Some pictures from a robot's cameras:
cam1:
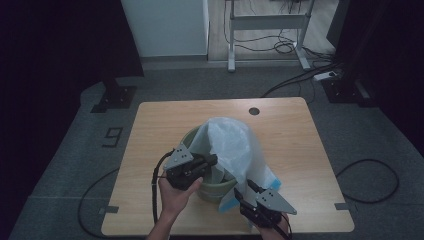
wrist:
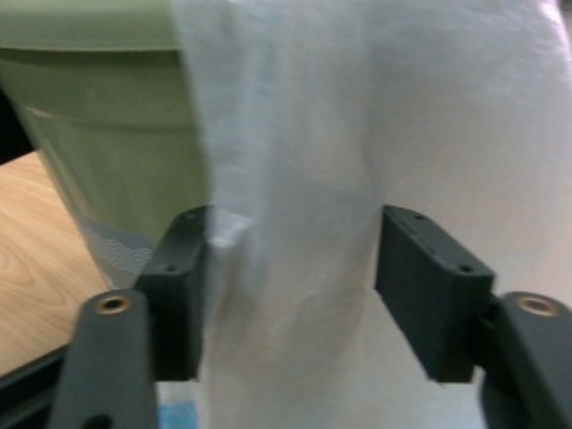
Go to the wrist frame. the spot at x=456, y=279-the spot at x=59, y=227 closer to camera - The spot at x=456, y=279.
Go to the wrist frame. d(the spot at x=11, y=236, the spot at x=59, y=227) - 40 mm.
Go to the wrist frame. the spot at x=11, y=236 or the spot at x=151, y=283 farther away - The spot at x=11, y=236.
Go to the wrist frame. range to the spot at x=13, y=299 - 270 mm.
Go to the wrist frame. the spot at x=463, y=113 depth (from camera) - 105 mm.
